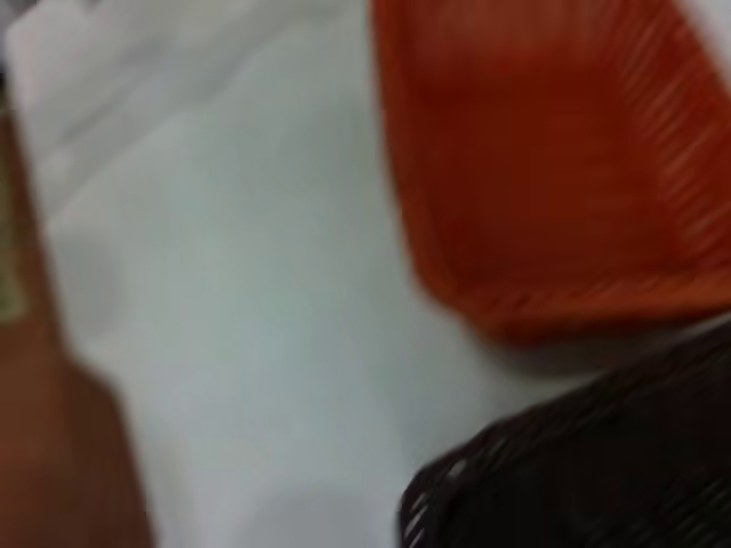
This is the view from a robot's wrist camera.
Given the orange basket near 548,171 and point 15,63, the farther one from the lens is point 15,63.
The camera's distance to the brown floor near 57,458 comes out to 39.8 centimetres.
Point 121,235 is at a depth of 48.6 centimetres.
